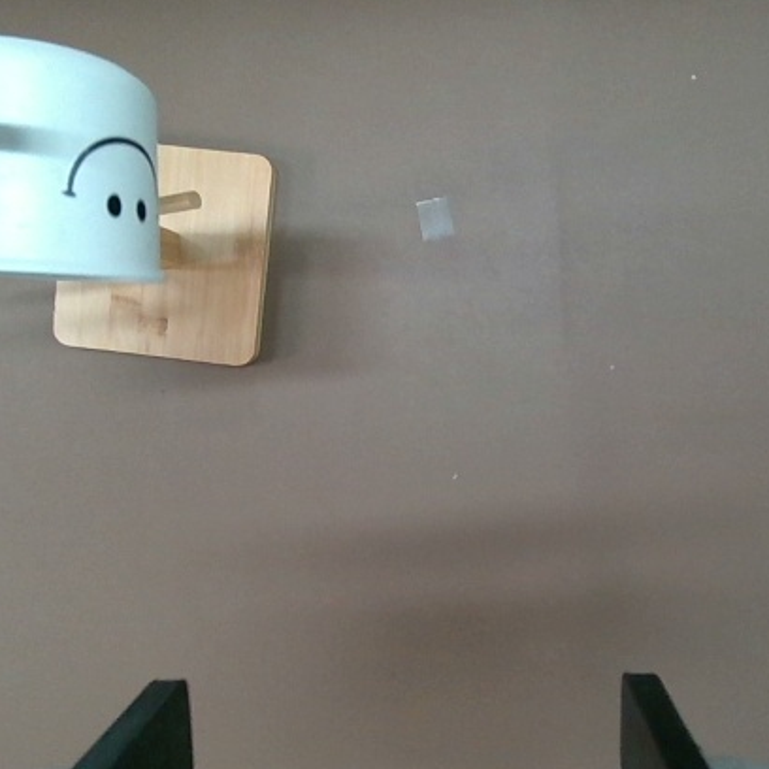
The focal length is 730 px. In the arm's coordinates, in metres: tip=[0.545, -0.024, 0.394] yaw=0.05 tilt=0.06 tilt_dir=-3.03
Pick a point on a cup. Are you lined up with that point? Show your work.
Cup: pixel (38, 178)
Where the gripper would land: (477, 449)
Offset right in the image ~ -0.164 m
Offset up in the image ~ 0.149 m
Image right, in the arm's axes = (cos(yaw), sin(yaw)) = (cos(0.05), sin(0.05)) = (0.999, 0.050)
Image up, in the arm's axes = (-sin(yaw), cos(yaw)) = (-0.050, 0.999)
Move = offset right * image right + offset up * image up = -0.164 * (0.999, 0.050) + 0.149 * (-0.050, 0.999) = (-0.171, 0.141) m
Goal = tip + move = (0.545, -0.024) + (-0.171, 0.141) = (0.374, 0.117) m
Distance to move = sqrt((-0.171)**2 + 0.141**2) = 0.222 m
Lined up (within 0.02 m)? 0.222 >= 0.02, so no
